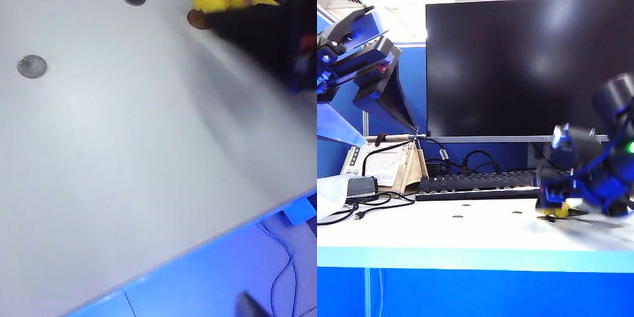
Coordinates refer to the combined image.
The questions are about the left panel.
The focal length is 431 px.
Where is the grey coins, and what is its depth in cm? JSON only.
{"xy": [32, 68], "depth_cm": 28.2}
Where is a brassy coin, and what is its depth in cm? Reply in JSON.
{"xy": [197, 20], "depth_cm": 32.7}
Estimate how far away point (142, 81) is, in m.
0.292
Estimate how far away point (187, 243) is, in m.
0.240
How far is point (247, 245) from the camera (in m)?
1.044
